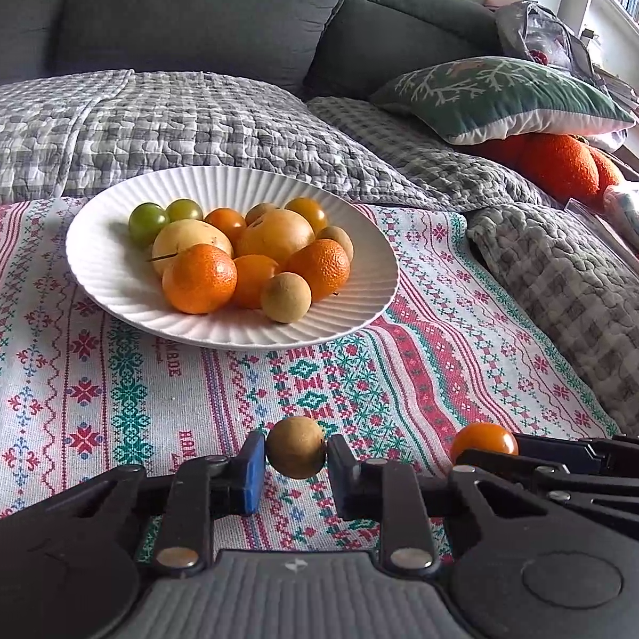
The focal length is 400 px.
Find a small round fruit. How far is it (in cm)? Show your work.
Location: (296, 446)
Edge pixels: (296, 416), (296, 479)
Span in the image = 479 - 416 = 63 px
Physical span ≈ 2.4 cm
Distance = focal length × physical span / span in the image = 400 × 2.4 / 63 = 15.2 cm
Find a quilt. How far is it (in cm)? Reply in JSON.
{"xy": [40, 123], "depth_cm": 27.6}
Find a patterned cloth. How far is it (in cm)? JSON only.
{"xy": [40, 391], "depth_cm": 16.8}
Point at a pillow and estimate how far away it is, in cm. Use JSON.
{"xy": [499, 98], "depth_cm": 41.0}
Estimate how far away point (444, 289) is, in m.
0.309
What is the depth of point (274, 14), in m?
0.585
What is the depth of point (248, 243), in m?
0.237
